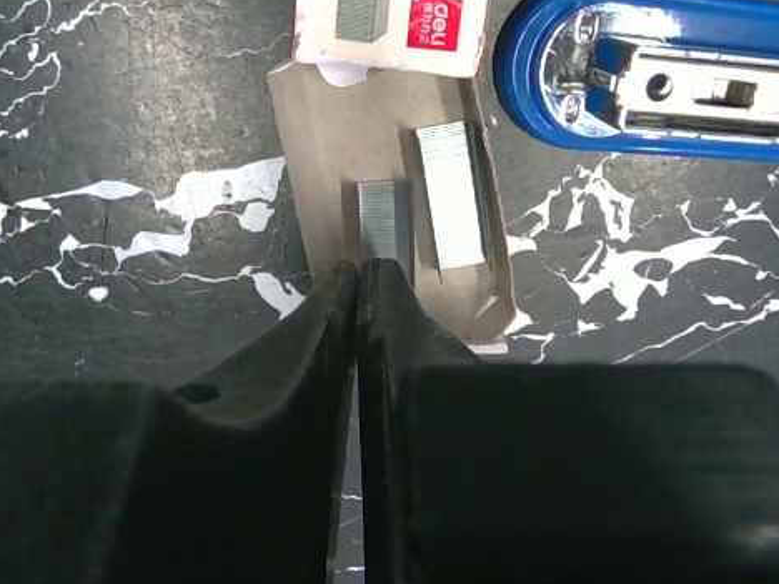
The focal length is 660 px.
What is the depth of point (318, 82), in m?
0.142
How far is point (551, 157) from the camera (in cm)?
15.4
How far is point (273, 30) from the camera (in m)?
0.141
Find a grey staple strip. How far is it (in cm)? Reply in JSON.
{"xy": [448, 145], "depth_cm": 14.6}
